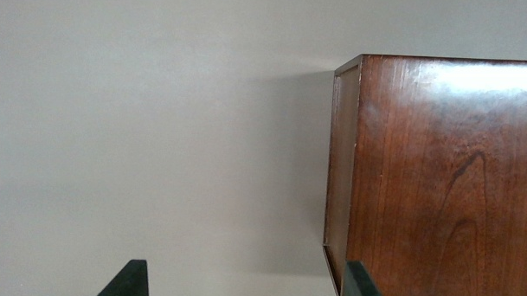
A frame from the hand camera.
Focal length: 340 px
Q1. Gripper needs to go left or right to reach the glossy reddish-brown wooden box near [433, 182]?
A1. right

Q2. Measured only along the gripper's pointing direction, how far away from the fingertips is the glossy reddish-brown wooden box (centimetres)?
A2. 26.5 cm

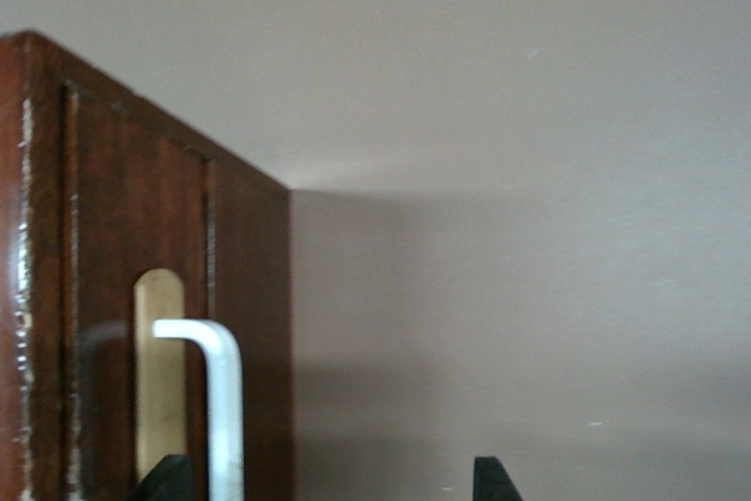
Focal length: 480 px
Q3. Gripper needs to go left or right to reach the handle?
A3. left

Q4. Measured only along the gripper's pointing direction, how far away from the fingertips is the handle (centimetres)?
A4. 2.0 cm

